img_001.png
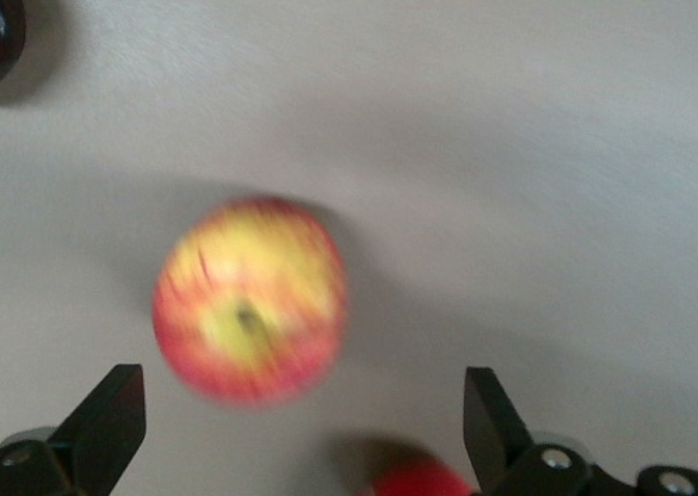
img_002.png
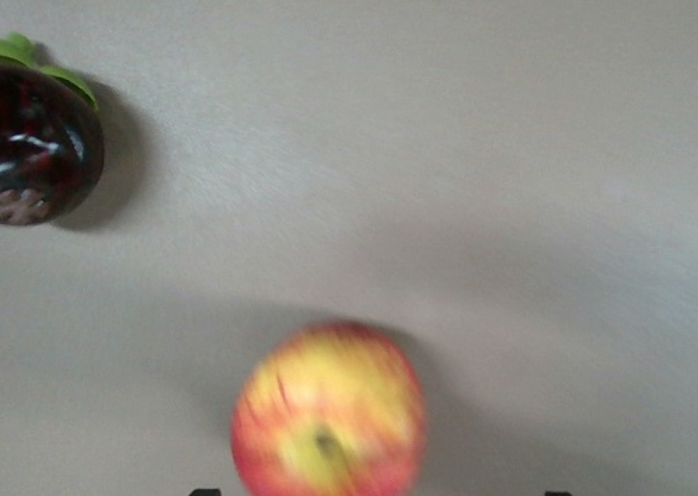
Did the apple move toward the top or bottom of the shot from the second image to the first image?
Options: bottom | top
top
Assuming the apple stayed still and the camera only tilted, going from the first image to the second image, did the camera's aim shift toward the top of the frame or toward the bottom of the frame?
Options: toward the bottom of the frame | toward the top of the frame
toward the top of the frame
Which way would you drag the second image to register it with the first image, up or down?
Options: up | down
up
